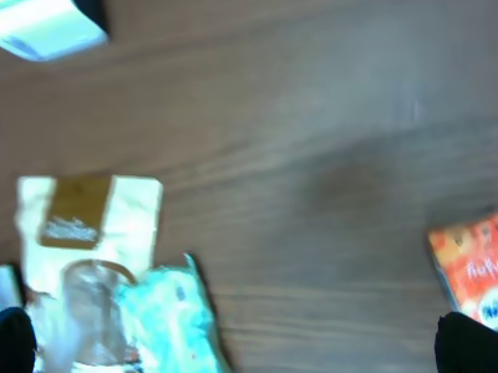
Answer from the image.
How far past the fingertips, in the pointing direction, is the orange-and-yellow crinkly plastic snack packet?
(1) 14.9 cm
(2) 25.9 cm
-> (1)
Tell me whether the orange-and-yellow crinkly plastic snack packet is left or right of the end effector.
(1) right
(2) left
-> (1)
